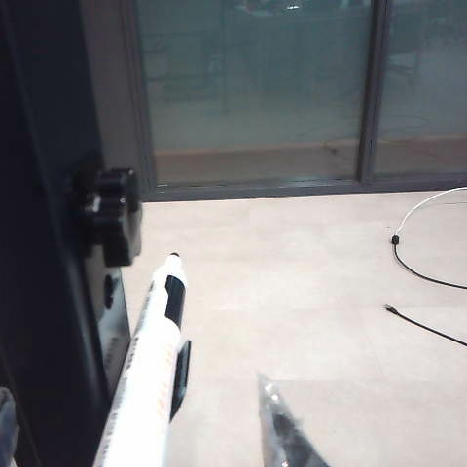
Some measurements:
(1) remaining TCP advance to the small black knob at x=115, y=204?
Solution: 2 centimeters.
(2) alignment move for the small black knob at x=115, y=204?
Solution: 0 centimeters left / 4 centimeters up.
